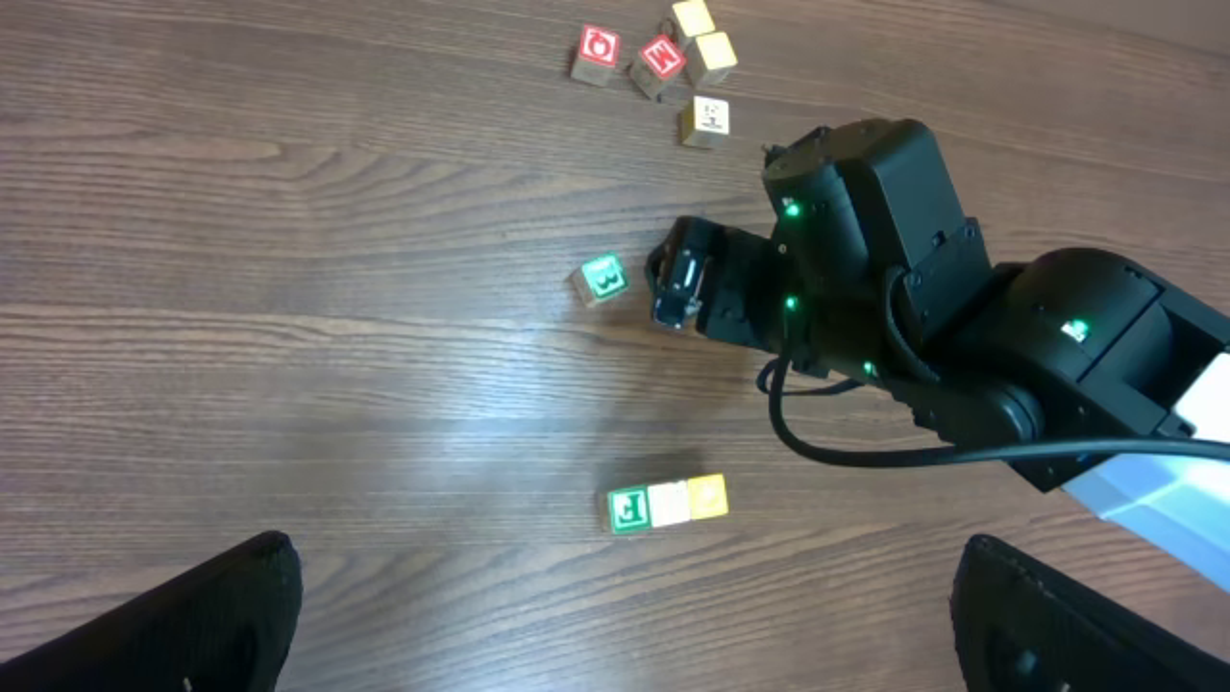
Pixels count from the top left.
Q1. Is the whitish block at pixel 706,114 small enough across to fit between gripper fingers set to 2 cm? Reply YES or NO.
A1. NO

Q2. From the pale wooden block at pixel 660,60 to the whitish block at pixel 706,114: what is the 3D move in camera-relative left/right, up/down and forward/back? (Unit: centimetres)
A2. 3.8 to the right, 4.1 down, 0.6 forward

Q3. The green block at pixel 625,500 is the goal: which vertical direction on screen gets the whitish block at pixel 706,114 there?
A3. down

